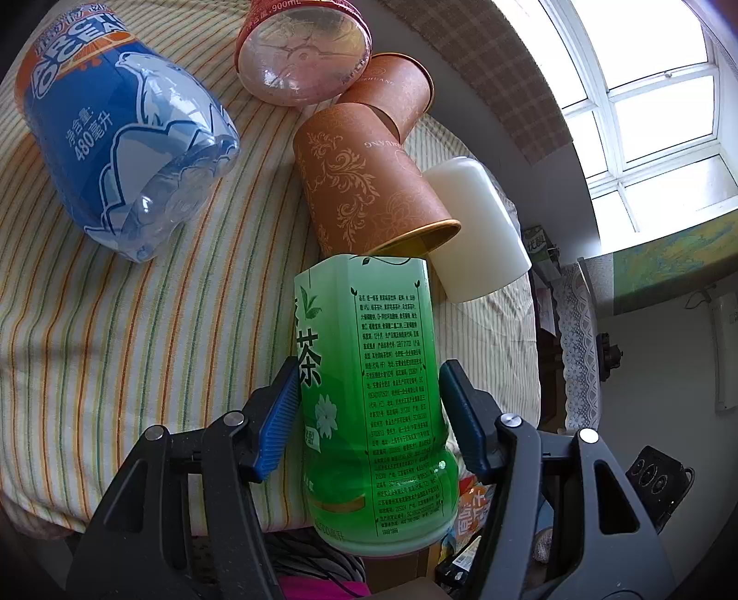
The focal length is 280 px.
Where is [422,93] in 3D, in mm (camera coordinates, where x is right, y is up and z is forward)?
(40, 150, 175)

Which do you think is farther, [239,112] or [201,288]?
[239,112]

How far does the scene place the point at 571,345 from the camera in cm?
90.7

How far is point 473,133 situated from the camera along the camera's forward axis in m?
0.455

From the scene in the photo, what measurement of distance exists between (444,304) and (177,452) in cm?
21.1

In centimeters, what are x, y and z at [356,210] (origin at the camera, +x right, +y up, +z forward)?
(-0.6, 3.4, 11.3)

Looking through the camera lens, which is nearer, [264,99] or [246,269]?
[246,269]

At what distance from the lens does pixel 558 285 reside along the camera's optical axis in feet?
3.284

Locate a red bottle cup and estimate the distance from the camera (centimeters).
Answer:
[305, 60], 12.3 centimeters

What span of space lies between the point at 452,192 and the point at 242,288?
0.141 metres

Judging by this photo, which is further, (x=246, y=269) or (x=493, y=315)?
(x=493, y=315)

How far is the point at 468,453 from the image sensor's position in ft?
0.245

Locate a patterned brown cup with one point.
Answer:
(365, 185)

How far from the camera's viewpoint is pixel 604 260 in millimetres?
818

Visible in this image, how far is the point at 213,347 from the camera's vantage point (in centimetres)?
10.3

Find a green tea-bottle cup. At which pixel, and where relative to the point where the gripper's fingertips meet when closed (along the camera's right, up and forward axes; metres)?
(365,300), offset (-0.001, 0.032, -0.035)

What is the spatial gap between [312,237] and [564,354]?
114.8 cm

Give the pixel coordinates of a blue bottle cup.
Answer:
(125,139)

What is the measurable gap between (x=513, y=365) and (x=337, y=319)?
29.4 cm

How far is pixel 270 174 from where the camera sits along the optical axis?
14.2 cm

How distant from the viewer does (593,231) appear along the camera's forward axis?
0.731 metres
